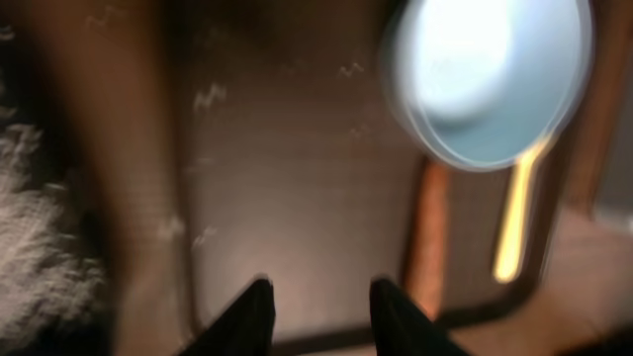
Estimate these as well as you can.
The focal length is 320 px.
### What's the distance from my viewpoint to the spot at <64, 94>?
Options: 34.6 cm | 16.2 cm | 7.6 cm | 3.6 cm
16.2 cm

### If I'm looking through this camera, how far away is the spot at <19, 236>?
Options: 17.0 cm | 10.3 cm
17.0 cm

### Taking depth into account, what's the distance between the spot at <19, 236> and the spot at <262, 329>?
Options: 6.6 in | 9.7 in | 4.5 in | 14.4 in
6.6 in

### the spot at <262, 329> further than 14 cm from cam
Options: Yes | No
No

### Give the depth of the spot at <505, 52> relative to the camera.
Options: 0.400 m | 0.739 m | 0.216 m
0.216 m

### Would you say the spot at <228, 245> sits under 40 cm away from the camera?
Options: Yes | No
Yes

